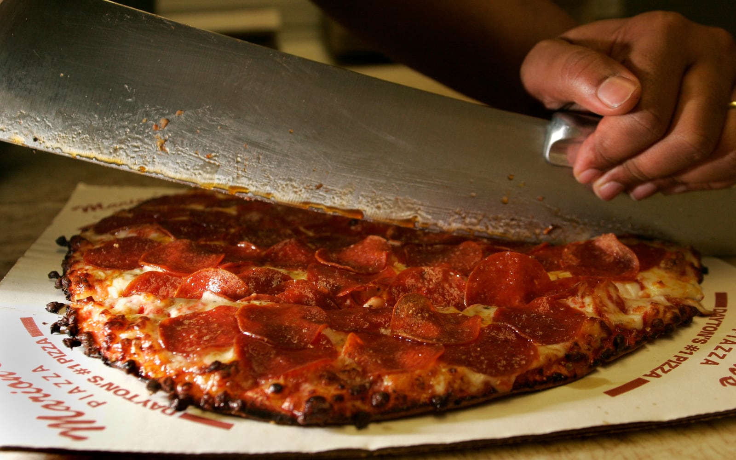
(1) Of point column 6, row 72 and point column 293, row 363, which lies nearer to the camera?
Solution: Point column 293, row 363.
(2) depth of the pepperoni slice @ column 388, row 353
Measure in centimeters. Spell it out.
Solution: Thirty-two centimetres.
(3) distance camera the pepperoni pizza
Measure in centimeters. Spell it out.
Solution: Thirty-five centimetres.
(4) What's the distance from my viewpoint to point column 458, row 369, in centimeters? Spell it out.
Solution: Thirty-two centimetres.
(5) Work out how far point column 178, row 363 is from the camera's viewpoint. Measure in centimeters. Spell it out.
Solution: Thirty-one centimetres.
(6) I'd like to know the distance between the pepperoni pizza @ column 352, row 310 and the pepperoni slice @ column 388, row 353. Measure in centimeters. Spell it out.
Solution: Three centimetres.
